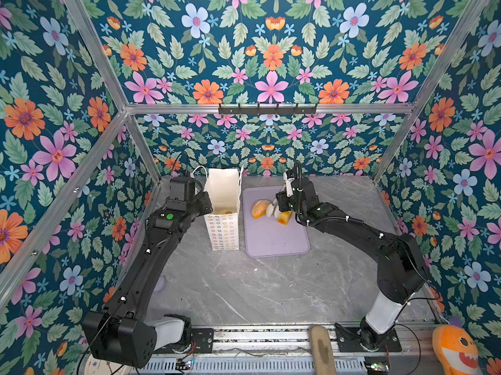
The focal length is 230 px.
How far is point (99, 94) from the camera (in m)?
0.829
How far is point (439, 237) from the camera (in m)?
0.871
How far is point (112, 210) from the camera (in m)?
0.924
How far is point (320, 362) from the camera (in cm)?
68.9
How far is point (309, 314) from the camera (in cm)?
81.6
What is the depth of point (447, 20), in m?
0.732
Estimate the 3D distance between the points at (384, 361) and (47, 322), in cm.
100.4
